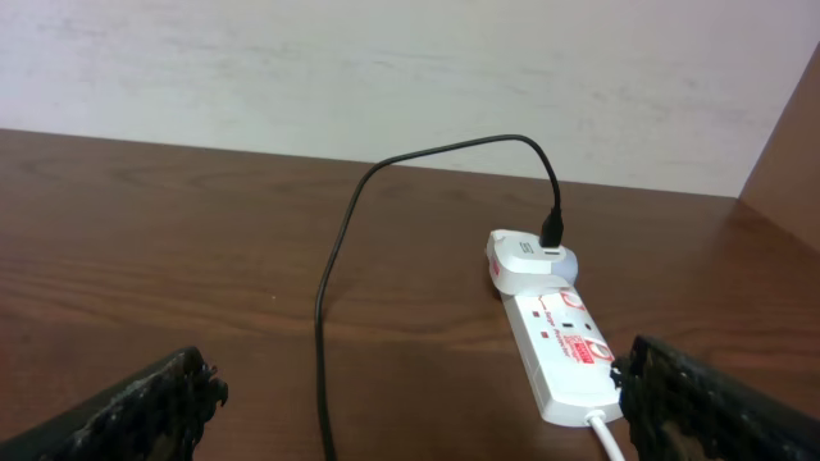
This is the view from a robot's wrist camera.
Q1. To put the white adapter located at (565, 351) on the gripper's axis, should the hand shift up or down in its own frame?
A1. down

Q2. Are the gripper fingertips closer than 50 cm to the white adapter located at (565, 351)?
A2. yes

